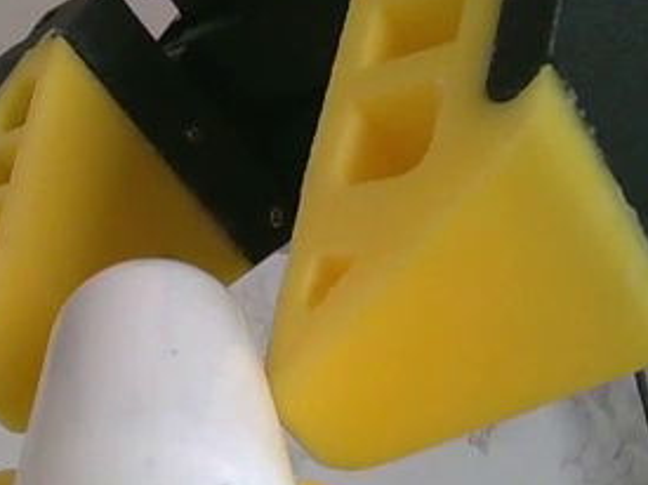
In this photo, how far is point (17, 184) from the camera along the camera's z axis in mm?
139

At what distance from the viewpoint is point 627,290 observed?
9.0 cm

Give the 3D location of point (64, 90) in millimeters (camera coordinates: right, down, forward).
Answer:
(-43, -25, 147)

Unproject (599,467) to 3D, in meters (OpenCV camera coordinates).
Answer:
(0.158, 0.132, 0.573)

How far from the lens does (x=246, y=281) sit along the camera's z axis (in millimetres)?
696

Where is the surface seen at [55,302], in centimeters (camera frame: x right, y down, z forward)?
(-4.2, 0.9, 14.0)

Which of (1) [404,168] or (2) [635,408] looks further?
(2) [635,408]

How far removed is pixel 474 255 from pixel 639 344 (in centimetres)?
2.1

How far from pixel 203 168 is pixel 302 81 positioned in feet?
0.078

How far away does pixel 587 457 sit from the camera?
1.894 ft

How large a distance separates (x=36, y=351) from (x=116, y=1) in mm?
63

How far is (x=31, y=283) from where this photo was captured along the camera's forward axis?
0.137 metres

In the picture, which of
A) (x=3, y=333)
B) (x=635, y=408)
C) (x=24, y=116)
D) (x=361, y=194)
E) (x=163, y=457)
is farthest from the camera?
(x=635, y=408)

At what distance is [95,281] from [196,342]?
0.017m

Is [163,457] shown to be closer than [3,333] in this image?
Yes

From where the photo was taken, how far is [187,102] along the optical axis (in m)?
0.168

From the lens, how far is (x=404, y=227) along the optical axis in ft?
0.275

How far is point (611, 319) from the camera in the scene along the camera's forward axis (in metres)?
0.091

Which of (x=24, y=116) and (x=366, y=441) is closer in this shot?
(x=366, y=441)

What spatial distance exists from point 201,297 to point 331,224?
15 millimetres

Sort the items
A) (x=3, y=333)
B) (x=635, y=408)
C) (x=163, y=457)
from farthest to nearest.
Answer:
(x=635, y=408)
(x=3, y=333)
(x=163, y=457)

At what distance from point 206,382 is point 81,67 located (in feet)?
0.312

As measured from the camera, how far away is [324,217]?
9.1cm
